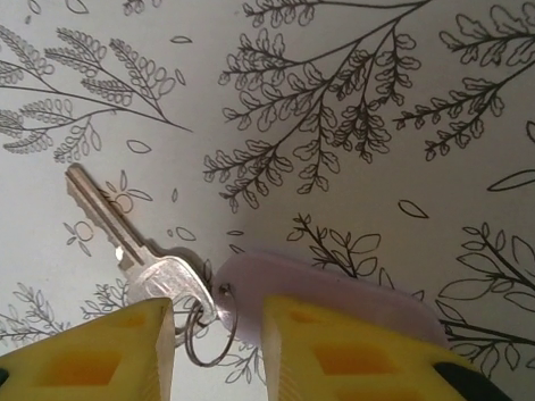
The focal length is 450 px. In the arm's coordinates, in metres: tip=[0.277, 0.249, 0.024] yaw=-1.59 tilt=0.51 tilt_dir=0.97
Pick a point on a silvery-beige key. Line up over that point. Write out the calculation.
Silvery-beige key: pixel (155, 275)
Where the gripper would land: (236, 293)
Gap right in the picture ≈ -0.022 m
Gap up in the picture ≈ 0.001 m
Picture right, in the arm's axes = (cos(yaw), sin(yaw)) = (cos(-1.59), sin(-1.59)) = (-0.019, -1.000)
Picture up, in the arm's axes = (-sin(yaw), cos(yaw)) = (1.000, -0.019)
Move = gap right * picture right + gap up * picture up = -0.022 * (-0.019, -1.000) + 0.001 * (1.000, -0.019) = (0.001, 0.022) m
Goal = tip + move = (0.277, 0.249) + (0.001, 0.022) = (0.278, 0.271) m
Distance to move = sqrt(0.001^2 + 0.022^2) = 0.022 m
Lined up before the move (within 0.02 m)? 0.022 >= 0.02, so no
